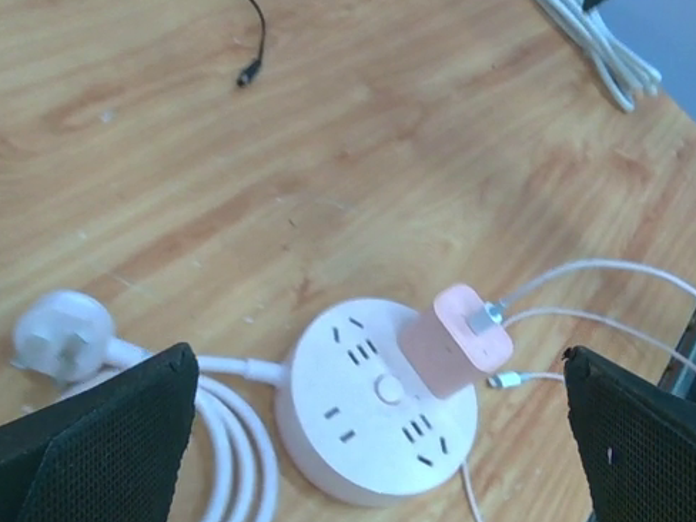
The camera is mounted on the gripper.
For this image, is pixel x=284, y=397 less than 150 mm away from the camera?
Answer:
no
Ranking pixel x=10, y=395 and pixel x=384, y=324 by distance from the camera, which comes out farther?
Answer:
Pixel x=384, y=324 sits farther back.
Pixel x=187, y=268 and pixel x=467, y=334: which one is nearer to the camera?
Answer:
It looks like pixel x=467, y=334 is nearer.
Camera distance of pixel x=164, y=123?
Answer:
About 367 mm from the camera.
What's the 3D distance pixel x=284, y=397 to pixel x=164, y=123?
Answer:
~181 mm
From this vantage point, how far off is pixel x=611, y=84?
Answer:
Somewhere near 581 mm.
